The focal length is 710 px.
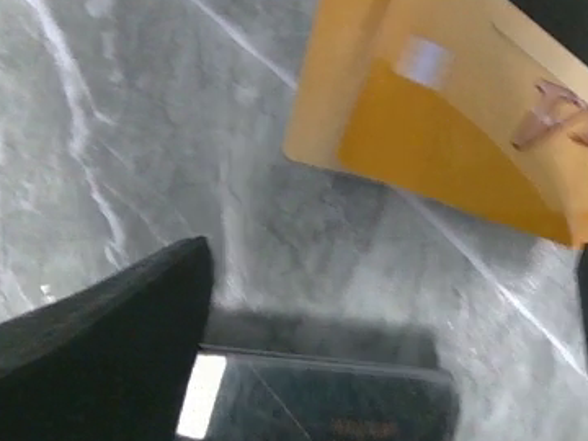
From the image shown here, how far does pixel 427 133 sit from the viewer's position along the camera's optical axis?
0.145m

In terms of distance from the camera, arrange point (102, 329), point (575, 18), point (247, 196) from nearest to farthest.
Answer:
point (102, 329), point (575, 18), point (247, 196)

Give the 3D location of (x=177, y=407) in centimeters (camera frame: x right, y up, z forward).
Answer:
(-2.1, -3.5, 13.9)

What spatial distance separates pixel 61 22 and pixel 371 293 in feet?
0.290

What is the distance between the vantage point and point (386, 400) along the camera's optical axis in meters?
0.164

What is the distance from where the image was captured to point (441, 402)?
6.44 inches

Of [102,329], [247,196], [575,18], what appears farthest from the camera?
[247,196]

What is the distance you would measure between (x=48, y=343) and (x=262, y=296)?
0.077 m

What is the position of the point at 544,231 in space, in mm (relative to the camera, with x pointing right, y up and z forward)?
(56, -3, 152)

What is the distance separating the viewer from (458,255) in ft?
0.536

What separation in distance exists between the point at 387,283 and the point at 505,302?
29 millimetres

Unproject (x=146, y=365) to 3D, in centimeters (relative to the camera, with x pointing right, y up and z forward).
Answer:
(-2.3, -2.3, 12.3)

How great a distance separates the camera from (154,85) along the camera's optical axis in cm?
15.4

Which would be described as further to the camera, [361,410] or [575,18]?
[361,410]

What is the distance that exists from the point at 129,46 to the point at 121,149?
22mm

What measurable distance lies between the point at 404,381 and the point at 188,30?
90mm

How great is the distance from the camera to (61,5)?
0.150 meters

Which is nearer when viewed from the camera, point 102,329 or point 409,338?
point 102,329

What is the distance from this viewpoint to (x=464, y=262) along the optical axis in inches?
6.45

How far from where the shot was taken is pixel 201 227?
0.164 m

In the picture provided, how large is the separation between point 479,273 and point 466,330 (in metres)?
0.015

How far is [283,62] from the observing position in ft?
0.494

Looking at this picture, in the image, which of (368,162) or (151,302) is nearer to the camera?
(151,302)
